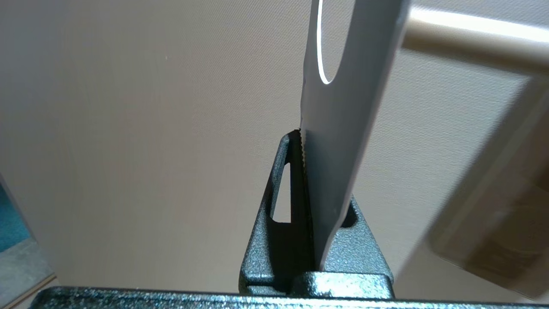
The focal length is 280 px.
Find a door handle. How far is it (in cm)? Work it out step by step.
Pixel: (472, 42)
Opposite edges: (475, 62), (482, 18)
Span in pixels = sqrt((482 - 475)^2 + (62 - 18)^2) = 45 px
True span: about 2.3 cm
Depth = focal length * true span / span in pixels = 280 * 2.3 / 45 = 14.3 cm
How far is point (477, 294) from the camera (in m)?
0.23
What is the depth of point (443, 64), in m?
0.17
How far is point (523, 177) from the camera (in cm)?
16.3
